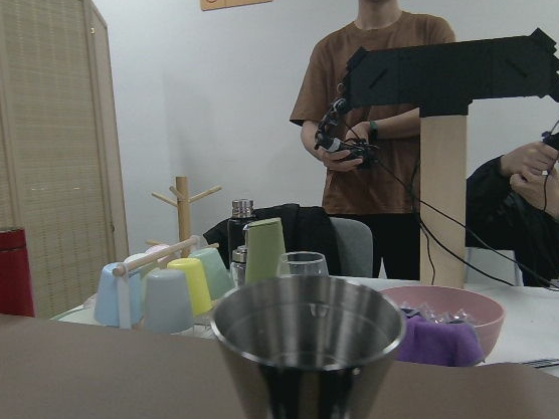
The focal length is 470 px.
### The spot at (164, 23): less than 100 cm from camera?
No

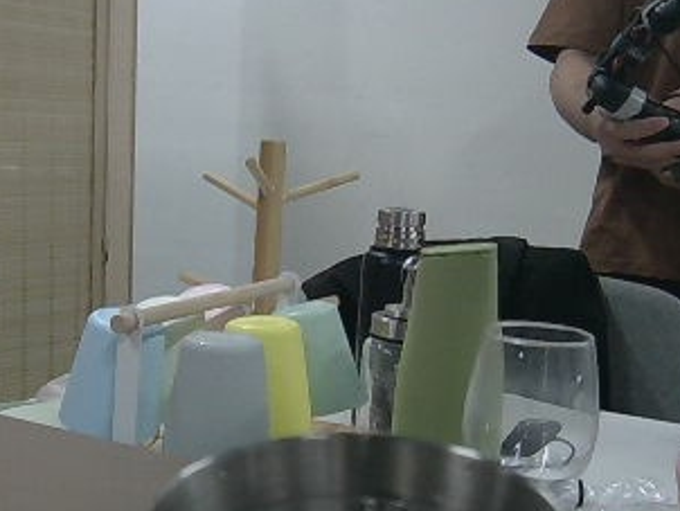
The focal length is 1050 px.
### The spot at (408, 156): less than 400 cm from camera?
Yes

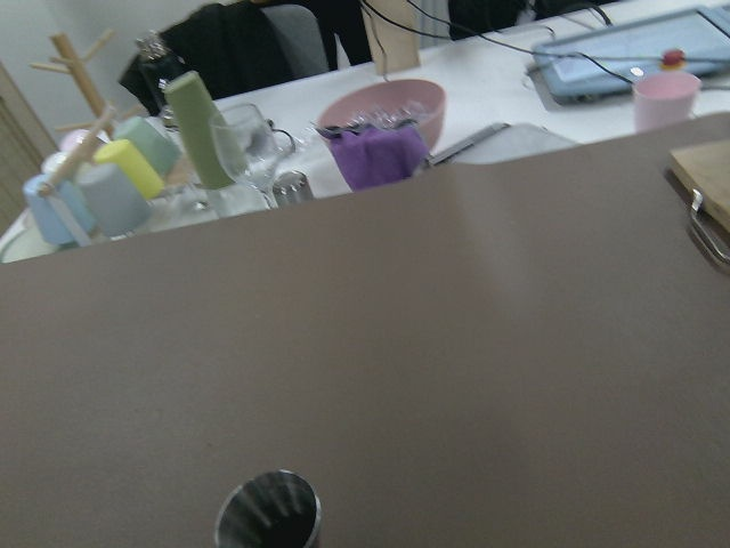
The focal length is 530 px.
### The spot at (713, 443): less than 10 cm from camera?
No

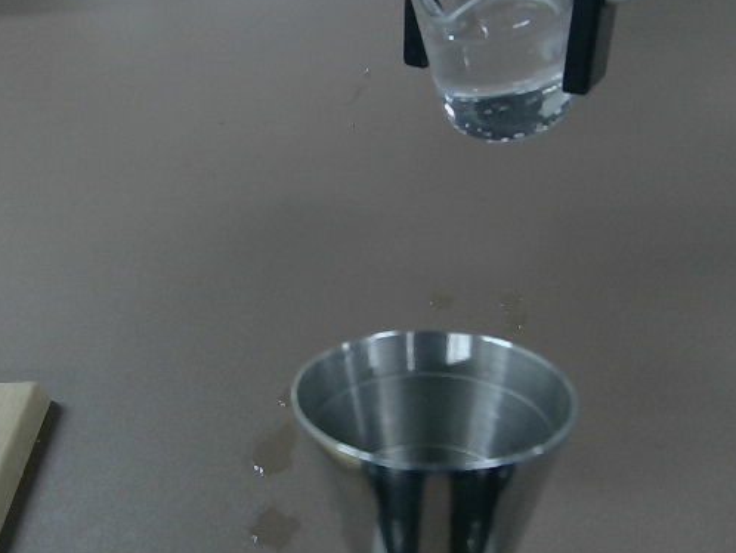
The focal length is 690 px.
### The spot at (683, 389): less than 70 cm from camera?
Yes

